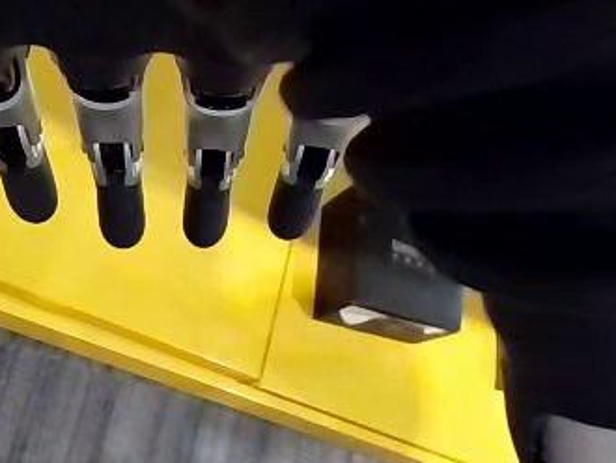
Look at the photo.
Find the depth of the spot at [195, 144]. Give it in inches.
6.1 in.
Please report the distance between the lens and the spot at [531, 294]. Give it in inches.
3.2 in.
Can you tell me whether the spot at [544, 327] or the spot at [387, 98] is closer to the camera?
The spot at [387, 98].
